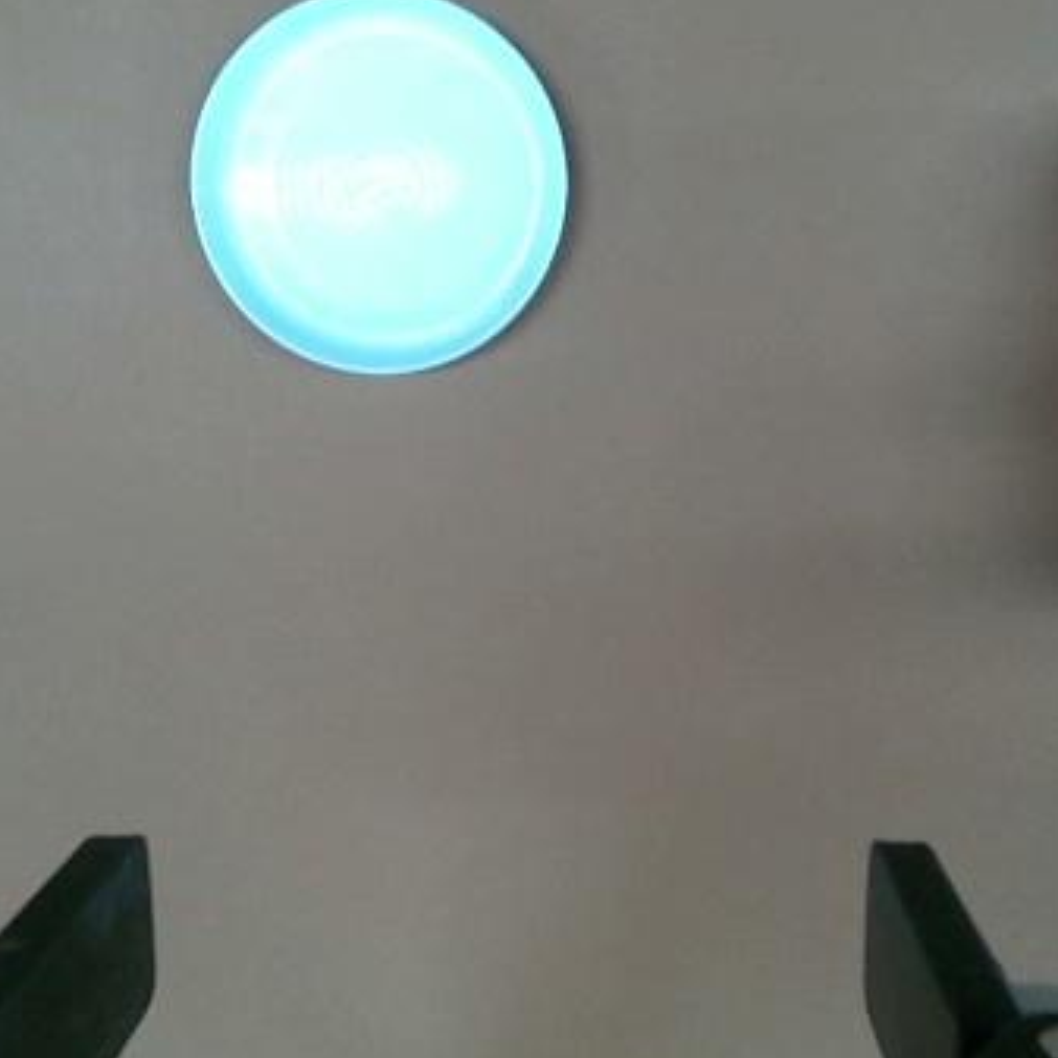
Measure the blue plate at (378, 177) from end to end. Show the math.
True size ≈ 18.6 cm
Edges: (244, 44), (517, 317)
Size in pixels = √((517 − 244)² + (317 − 44)²) = 386 px
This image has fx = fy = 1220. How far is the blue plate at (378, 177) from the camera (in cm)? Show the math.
Distance = focal length × true size / size in pixels = 1220 × 18.6 / 386 = 58.8 cm
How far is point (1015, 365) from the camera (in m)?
0.61
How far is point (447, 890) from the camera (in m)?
0.67
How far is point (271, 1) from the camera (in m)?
0.60
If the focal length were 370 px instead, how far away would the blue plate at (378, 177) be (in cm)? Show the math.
Distance = focal length × true size / size in pixels = 370 × 18.6 / 386 = 17.8 cm
